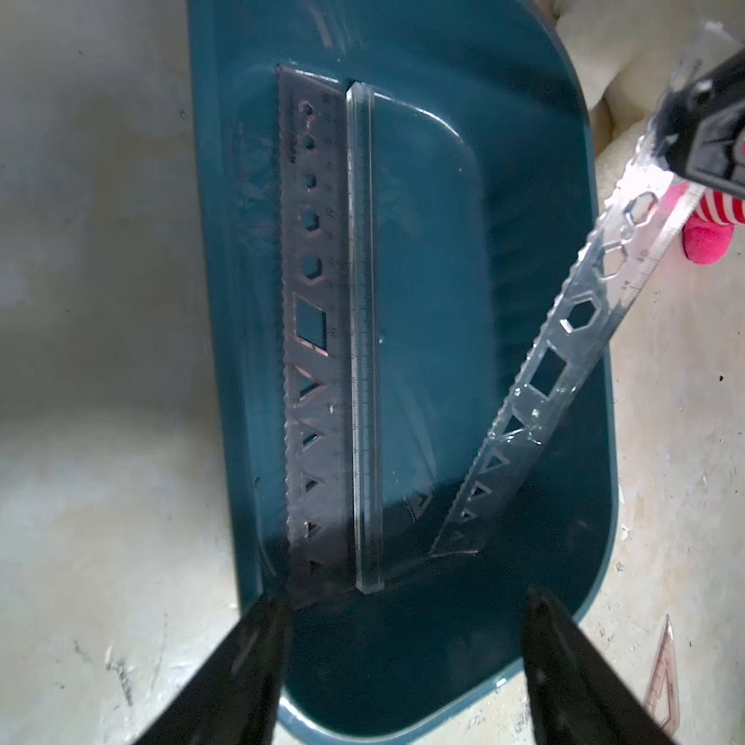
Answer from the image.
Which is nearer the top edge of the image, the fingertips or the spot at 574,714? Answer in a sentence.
The fingertips are nearer the top of the image than the spot at 574,714.
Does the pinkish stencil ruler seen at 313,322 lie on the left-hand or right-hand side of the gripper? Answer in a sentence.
With respect to the fingers, the pinkish stencil ruler seen at 313,322 is located on the left.
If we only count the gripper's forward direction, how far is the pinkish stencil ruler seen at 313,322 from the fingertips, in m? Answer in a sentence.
Only counting the approach direction, the pinkish stencil ruler seen at 313,322 is forward of the fingertip plane by 0.106 metres.
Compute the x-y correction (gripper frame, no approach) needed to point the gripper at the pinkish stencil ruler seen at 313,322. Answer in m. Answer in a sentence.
The alignment correction needed for the pinkish stencil ruler seen at 313,322 in the end effector's frame is 0.041 metres left and 0.027 metres up.
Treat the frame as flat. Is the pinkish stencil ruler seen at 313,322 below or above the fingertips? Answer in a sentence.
The pinkish stencil ruler seen at 313,322 appears above the fingertips in the frame.
